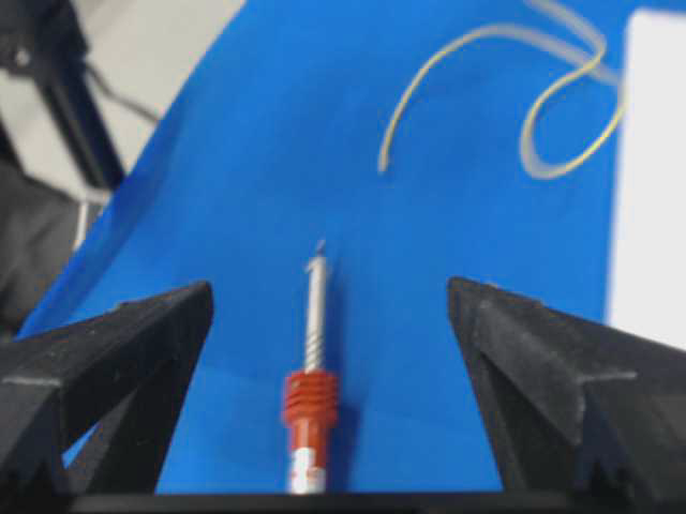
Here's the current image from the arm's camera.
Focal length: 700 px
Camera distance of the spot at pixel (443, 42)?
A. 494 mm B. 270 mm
A. 494 mm
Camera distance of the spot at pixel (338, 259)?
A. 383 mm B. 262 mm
A. 383 mm
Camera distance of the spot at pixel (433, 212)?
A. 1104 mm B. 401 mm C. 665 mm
B. 401 mm
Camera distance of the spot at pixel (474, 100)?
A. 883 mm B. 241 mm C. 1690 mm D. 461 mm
D. 461 mm
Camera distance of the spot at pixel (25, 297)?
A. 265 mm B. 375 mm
B. 375 mm
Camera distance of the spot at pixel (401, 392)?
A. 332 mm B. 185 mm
A. 332 mm
